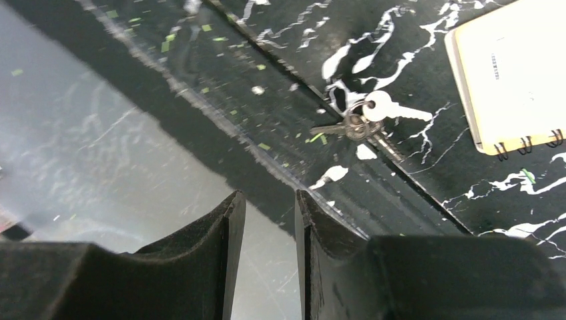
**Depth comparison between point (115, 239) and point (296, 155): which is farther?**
point (115, 239)

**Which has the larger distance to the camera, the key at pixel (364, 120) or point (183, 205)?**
point (183, 205)

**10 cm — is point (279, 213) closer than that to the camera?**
no

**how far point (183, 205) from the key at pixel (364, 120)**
21.1 cm

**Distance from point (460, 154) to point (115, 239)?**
42.2 cm

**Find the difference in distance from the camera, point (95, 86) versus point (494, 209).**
6.9 cm

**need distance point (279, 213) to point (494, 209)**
16.7 cm

